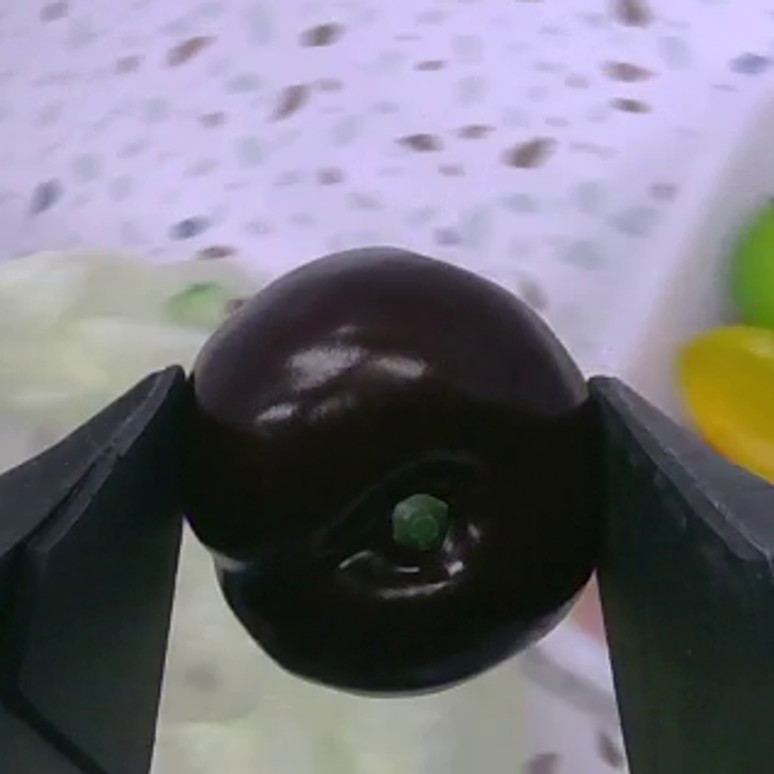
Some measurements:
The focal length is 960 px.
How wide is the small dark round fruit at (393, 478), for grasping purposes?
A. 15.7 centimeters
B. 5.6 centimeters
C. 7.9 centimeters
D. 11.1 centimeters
B
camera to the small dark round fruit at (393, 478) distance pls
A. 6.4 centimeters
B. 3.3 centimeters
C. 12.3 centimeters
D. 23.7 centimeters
C
